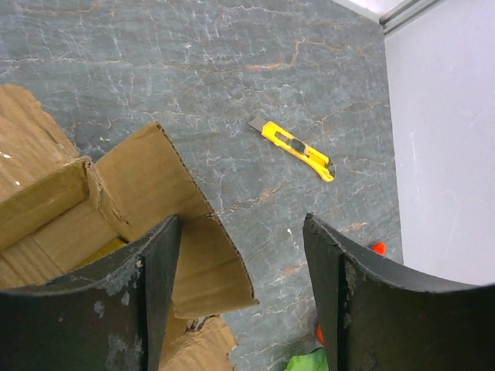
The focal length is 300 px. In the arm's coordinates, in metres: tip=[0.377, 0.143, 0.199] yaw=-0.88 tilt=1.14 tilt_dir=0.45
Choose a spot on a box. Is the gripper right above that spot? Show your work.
Box: at (134, 177)
Where the gripper would land: (158, 236)
Error right in the picture ≈ -0.046 m
Error up in the picture ≈ 0.026 m
Picture right, in the arm's axes = (cos(yaw), sin(yaw)) = (cos(-0.88), sin(-0.88)) = (0.637, -0.771)
Picture up, in the arm's axes = (-sin(yaw), cos(yaw)) = (0.771, 0.637)
Move = error right × picture right + error up × picture up = -0.046 × (0.637, -0.771) + 0.026 × (0.771, 0.637) = (-0.009, 0.052) m
New position = tip + move = (0.377, 0.143) + (-0.009, 0.052) = (0.368, 0.195) m
Length of the move = √((-0.009)² + 0.052²) = 0.053 m
Lined up (within 0.02 m)? 0.053 ≥ 0.02, so no
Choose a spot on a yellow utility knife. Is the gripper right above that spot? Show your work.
Yellow utility knife: at (271, 131)
Where the gripper would land: (158, 236)
Error right in the picture ≈ 0.131 m
Error up in the picture ≈ 0.134 m
Picture right, in the arm's axes = (cos(yaw), sin(yaw)) = (cos(-0.88), sin(-0.88)) = (0.637, -0.771)
Picture up, in the arm's axes = (-sin(yaw), cos(yaw)) = (0.771, 0.637)
Move = error right × picture right + error up × picture up = 0.131 × (0.637, -0.771) + 0.134 × (0.771, 0.637) = (0.187, -0.016) m
New position = tip + move = (0.377, 0.143) + (0.187, -0.016) = (0.564, 0.127) m
Length of the move = √(0.187² + (-0.016)²) = 0.188 m
Lined up (within 0.02 m)? 0.188 ≥ 0.02, so no
